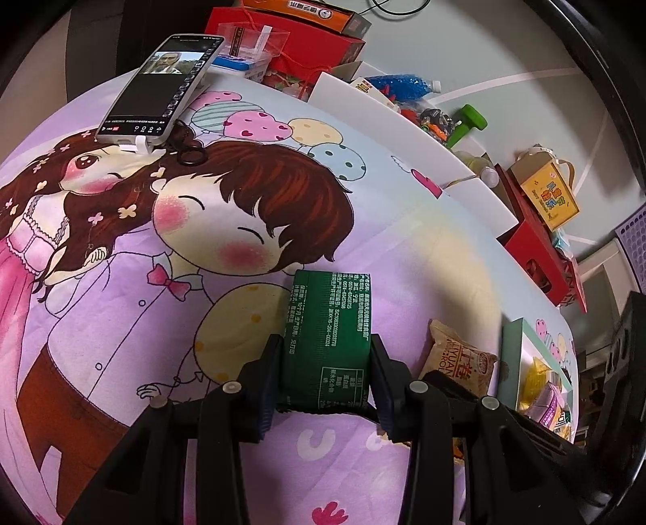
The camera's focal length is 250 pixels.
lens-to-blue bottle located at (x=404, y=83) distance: 39.5 cm
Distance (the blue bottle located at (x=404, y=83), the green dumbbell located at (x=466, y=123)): 18.3 cm
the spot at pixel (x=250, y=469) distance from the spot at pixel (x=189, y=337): 7.5 cm
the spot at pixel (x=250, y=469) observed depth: 9.3 cm
